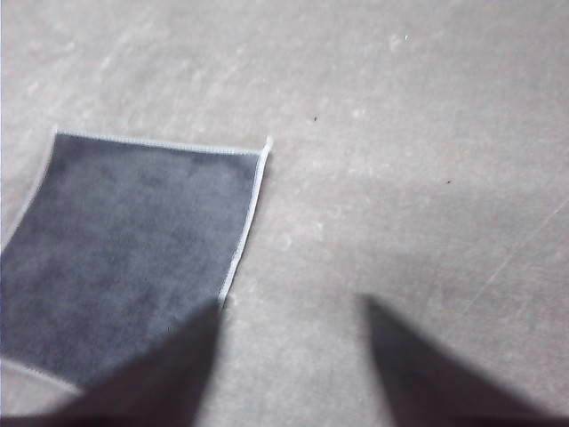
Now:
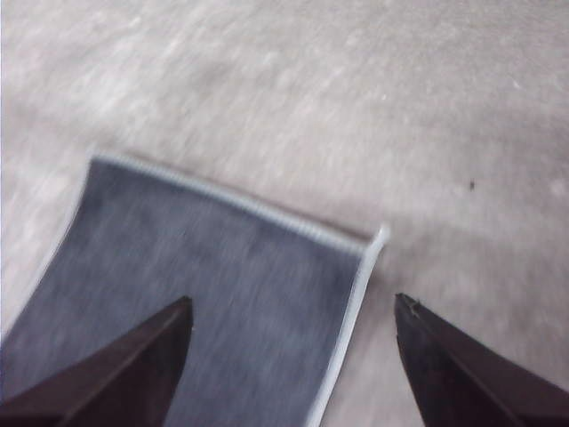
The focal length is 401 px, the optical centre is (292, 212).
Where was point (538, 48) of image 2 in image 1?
[342, 49]
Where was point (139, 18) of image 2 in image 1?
[73, 44]
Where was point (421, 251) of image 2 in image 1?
[292, 154]
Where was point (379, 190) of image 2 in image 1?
[266, 128]
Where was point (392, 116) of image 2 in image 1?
[269, 89]
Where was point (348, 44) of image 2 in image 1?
[238, 53]
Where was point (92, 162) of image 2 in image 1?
[55, 138]
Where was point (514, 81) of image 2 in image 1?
[331, 66]
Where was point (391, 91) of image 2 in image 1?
[267, 76]
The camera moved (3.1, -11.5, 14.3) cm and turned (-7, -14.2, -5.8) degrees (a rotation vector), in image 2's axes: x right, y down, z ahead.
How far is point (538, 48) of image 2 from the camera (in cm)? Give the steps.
In image 1: (342, 49)
Lens distortion: small
With the camera's turn undone = (342, 49) rotated by (7, 14.2, 5.8) degrees = (477, -14)
Disparity in y = -14 - 48 = -62 px
Pixels from centre = -14 - 212 = -226 px
Depth = (focal length * move down - pixels from centre * move ahead) / disparity = (401 * (-11.5) - (-226) * 14.3) / (-62) = (-4611.5 - (-3231.8)) / (-62) = -1379.7 / (-62) = 22.3 cm
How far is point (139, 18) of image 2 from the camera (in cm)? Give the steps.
In image 1: (73, 44)
Lens distortion: small
With the camera's turn undone = (73, 44) rotated by (7, 14.2, 5.8) degrees = (199, -14)
Disparity in x = 199 - 139 = 60 px
Pixels from centre = 199 - 292 = -93 px
Depth = (focal length * move right - pixels from centre * move ahead) / disparity = (401 * 3.1 - (-93) * 14.3) / 60 = (1243.1 - (-1329.9)) / 60 = 2573 / 60 = 42.9 cm
